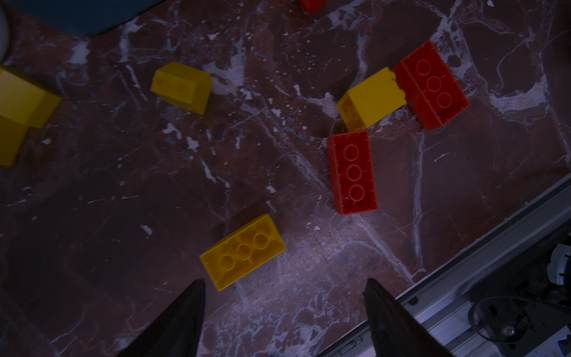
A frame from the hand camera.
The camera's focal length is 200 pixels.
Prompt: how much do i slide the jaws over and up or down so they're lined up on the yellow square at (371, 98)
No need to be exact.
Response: 3 in to the right and 3 in up.

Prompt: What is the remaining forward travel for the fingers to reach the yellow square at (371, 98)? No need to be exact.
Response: Roughly 4 in.

